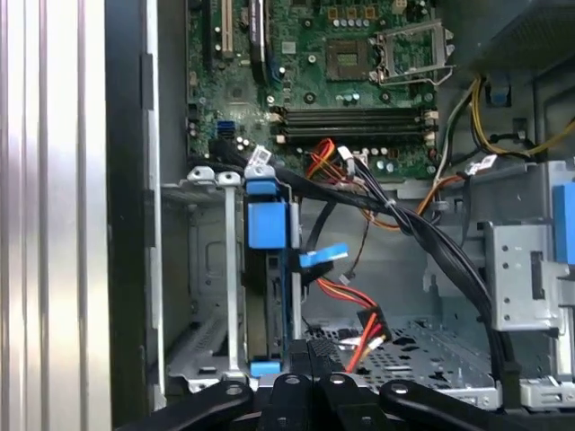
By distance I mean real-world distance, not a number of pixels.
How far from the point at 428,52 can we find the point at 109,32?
296 mm

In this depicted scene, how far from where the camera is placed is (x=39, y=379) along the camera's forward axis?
36.0 centimetres

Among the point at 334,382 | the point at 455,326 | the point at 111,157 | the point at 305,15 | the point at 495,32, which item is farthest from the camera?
the point at 305,15

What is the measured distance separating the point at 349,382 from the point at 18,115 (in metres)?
0.420

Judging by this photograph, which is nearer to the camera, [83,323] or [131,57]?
[131,57]

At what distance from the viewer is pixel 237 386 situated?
4.24 inches

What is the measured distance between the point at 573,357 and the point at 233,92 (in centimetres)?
33.4

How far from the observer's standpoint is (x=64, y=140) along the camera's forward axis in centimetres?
36.6

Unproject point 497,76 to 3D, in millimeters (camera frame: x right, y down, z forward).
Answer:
(204, -137, 340)

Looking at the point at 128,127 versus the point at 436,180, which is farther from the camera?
the point at 436,180

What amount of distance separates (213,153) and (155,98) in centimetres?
12.2

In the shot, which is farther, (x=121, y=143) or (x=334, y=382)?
(x=121, y=143)

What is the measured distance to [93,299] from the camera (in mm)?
363

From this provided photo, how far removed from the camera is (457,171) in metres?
0.334

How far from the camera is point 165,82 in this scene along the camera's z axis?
0.281 meters

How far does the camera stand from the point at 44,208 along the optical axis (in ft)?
1.196

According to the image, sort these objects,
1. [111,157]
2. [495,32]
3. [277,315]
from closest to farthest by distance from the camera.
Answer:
[111,157] → [277,315] → [495,32]

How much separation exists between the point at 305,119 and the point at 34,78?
0.285 metres

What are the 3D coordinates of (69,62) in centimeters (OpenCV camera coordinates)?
(-22.5, -16.4, 36.7)

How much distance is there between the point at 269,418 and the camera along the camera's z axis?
0.089 metres

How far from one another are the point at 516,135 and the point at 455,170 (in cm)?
7.2

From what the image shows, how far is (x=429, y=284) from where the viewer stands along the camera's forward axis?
30.8cm

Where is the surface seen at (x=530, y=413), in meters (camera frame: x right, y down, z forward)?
(0.137, 0.108, 0.197)
